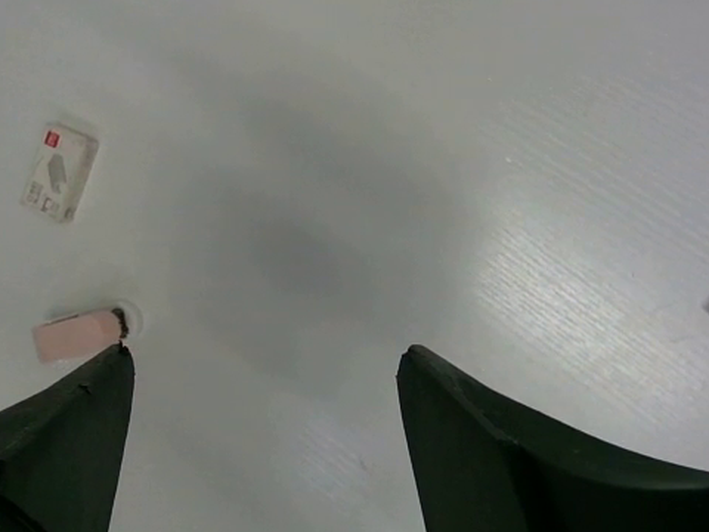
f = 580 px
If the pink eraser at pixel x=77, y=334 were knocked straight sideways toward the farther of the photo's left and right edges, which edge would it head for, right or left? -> right
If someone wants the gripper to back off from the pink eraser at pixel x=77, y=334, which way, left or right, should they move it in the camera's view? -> right
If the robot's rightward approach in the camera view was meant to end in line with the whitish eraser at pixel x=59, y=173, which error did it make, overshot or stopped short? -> overshot
